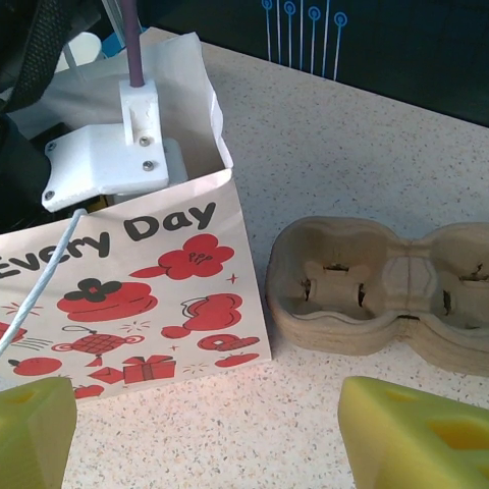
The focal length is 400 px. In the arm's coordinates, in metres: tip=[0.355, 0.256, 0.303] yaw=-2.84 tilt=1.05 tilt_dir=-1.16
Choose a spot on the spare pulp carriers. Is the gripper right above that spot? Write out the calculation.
Spare pulp carriers: pixel (403, 285)
Spot straight below the gripper: (272, 474)
Gap right in the image ≈ 0.113 m
Gap up in the image ≈ 0.115 m
Image right, in the arm's axes = (cos(yaw), sin(yaw)) = (cos(-2.84), sin(-2.84)) = (-0.955, -0.297)
Image up, in the arm's axes = (-sin(yaw), cos(yaw)) = (0.297, -0.955)
Move = gap right × image right + gap up × image up = 0.113 × (-0.955, -0.297) + 0.115 × (0.297, -0.955) = (-0.074, -0.143) m
New position = tip + move = (0.355, 0.256) + (-0.074, -0.143) = (0.281, 0.113) m
Length of the move = √((-0.074)² + (-0.143)²) = 0.161 m
Lined up (within 0.02 m)? 0.161 ≥ 0.02, so no
